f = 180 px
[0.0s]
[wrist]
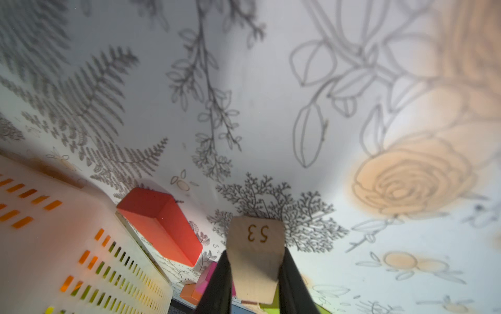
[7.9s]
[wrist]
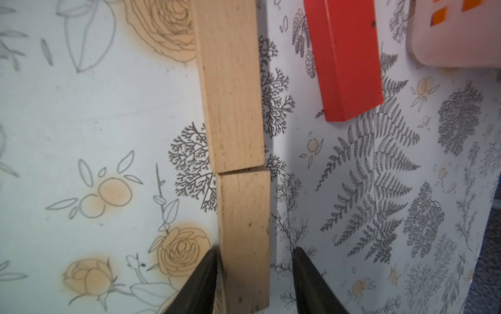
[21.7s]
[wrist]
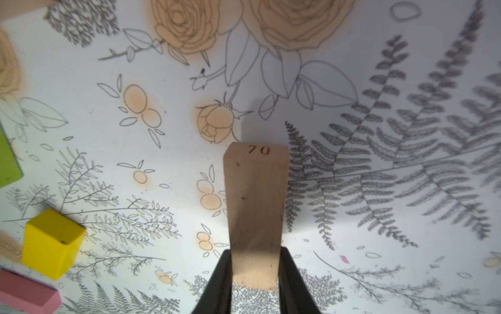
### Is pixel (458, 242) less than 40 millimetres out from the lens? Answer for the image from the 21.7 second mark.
nope

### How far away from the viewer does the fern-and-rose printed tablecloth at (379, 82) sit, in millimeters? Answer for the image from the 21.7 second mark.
~68 millimetres

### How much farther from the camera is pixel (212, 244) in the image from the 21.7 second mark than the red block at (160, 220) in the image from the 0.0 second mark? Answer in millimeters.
24 millimetres

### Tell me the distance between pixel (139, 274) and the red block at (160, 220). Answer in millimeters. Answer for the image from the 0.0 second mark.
~165 millimetres

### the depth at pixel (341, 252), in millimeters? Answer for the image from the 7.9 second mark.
~136 millimetres

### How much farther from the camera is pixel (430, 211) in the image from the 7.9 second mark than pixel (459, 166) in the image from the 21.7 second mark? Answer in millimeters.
91 millimetres

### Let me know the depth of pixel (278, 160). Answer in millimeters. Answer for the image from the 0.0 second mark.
~63 millimetres

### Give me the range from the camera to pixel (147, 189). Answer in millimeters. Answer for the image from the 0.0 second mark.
~107 millimetres

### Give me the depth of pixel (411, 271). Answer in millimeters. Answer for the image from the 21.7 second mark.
~106 millimetres

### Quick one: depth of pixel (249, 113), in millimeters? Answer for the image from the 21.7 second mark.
~79 millimetres

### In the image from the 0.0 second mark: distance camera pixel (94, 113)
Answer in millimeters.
~80 millimetres

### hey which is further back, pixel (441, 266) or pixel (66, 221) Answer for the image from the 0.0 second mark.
pixel (66, 221)

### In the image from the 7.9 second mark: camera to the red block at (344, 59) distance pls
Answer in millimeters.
~90 millimetres

